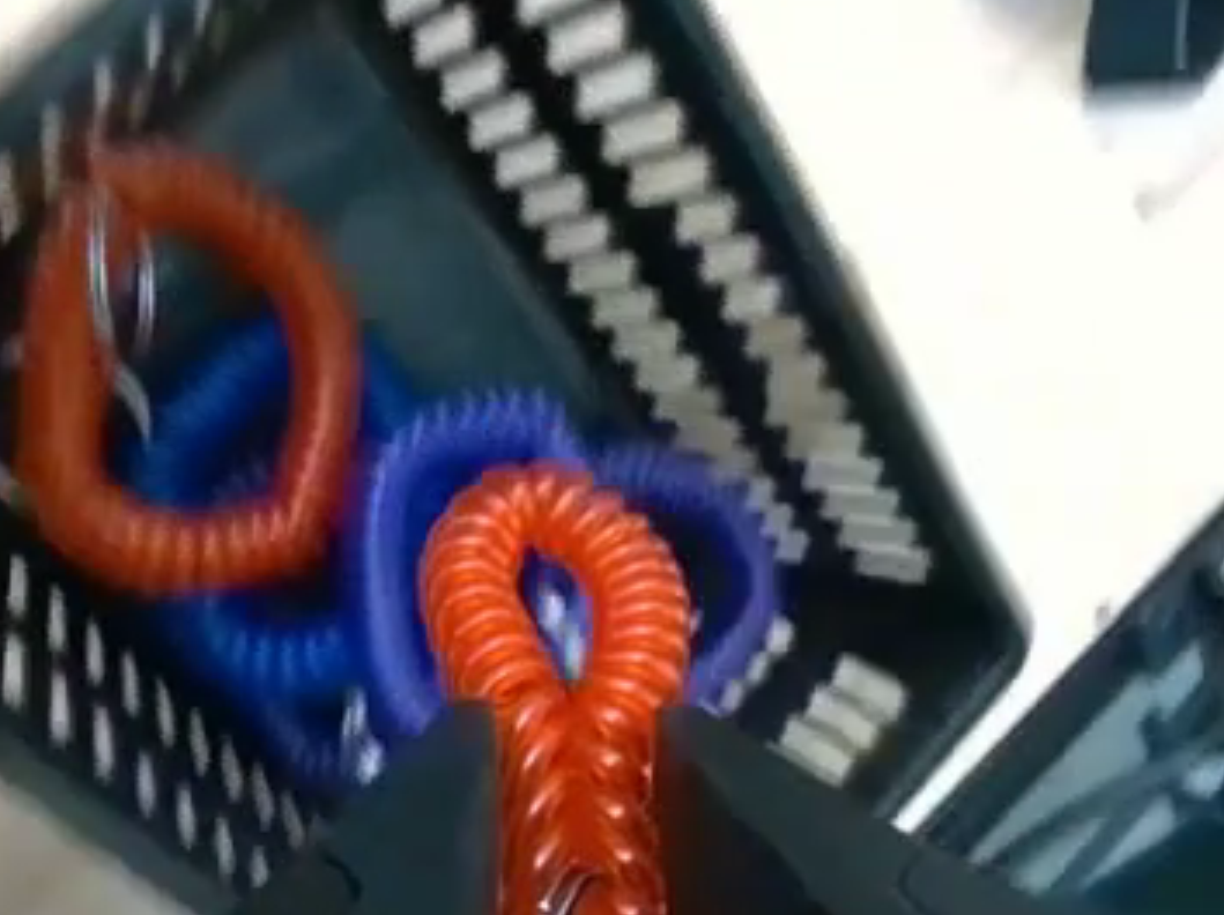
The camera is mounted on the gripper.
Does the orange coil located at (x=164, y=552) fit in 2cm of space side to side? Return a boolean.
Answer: false
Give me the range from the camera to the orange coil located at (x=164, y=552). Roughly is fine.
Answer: 14cm
